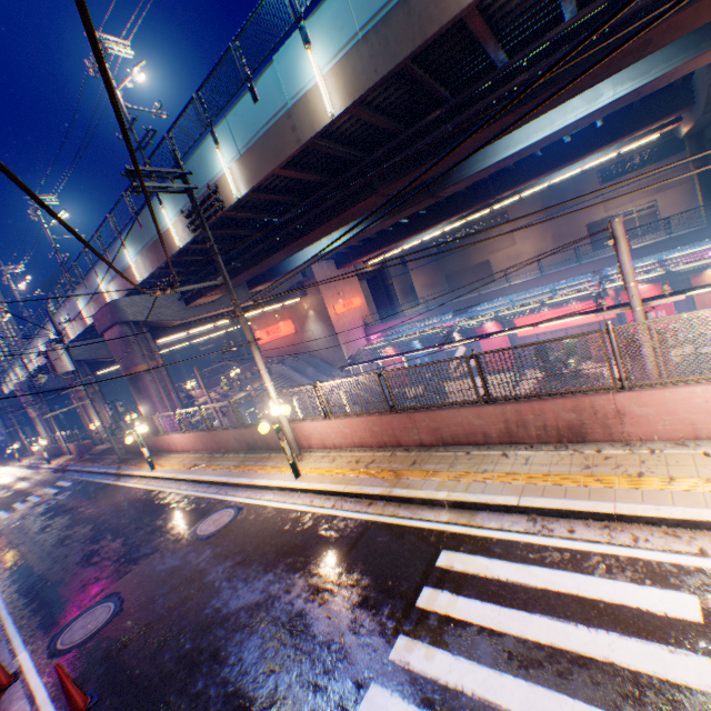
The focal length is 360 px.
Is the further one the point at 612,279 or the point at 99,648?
the point at 612,279

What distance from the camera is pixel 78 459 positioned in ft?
95.7

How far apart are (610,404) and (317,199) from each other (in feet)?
43.4

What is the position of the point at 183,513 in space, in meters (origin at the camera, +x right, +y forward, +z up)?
(-5.49, 11.38, -5.07)

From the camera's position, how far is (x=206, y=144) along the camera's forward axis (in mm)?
13516

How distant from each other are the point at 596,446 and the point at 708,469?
1.62 metres

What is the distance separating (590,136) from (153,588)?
101 feet

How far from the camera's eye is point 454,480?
7.46m

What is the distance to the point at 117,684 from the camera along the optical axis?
18.8 ft

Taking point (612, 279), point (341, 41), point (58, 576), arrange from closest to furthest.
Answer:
1. point (341, 41)
2. point (58, 576)
3. point (612, 279)

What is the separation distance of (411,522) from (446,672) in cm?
285

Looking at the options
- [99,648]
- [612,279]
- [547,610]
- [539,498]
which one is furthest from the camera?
[612,279]

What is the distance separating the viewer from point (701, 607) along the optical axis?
3900 mm

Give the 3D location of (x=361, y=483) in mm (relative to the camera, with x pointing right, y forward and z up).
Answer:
(150, 8719, -3147)

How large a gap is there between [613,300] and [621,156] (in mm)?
25165

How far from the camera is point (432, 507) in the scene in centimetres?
719

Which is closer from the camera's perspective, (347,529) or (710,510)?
(710,510)

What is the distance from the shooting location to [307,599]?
238 inches

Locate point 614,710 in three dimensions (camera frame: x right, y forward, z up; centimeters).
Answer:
(244, 335, -334)

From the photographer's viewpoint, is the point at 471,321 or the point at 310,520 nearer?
the point at 310,520

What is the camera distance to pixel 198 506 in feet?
37.9

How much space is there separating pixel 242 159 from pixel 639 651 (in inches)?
602

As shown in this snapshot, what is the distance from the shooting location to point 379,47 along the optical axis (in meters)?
8.99
